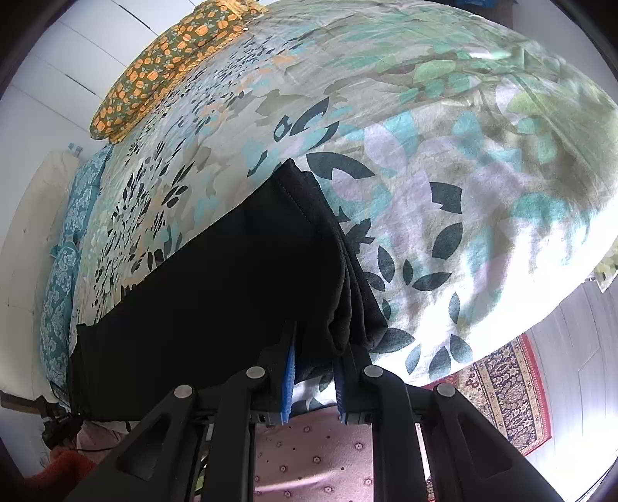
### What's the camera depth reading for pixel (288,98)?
237 mm

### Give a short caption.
Gripper holding black cloth on a bed

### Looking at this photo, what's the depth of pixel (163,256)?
251 mm

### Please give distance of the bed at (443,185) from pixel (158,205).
382 mm

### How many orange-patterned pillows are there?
One

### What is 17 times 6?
17 times 6 is 102.

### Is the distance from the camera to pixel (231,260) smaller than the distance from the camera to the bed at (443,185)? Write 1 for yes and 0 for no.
0

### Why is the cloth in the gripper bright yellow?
The cloth in the gripper is black, not yellow.

